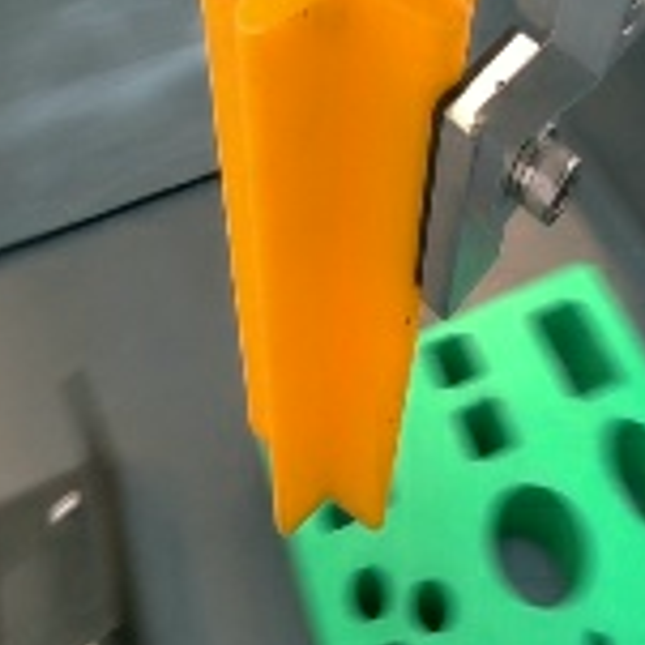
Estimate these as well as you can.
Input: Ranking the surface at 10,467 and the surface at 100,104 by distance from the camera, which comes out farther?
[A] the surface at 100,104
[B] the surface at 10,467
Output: [A]
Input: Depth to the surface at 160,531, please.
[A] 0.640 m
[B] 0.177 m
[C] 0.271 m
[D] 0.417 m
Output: [D]
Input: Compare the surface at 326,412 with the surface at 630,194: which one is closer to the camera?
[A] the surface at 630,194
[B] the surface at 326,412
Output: [B]
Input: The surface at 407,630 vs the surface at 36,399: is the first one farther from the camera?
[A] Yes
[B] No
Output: [B]
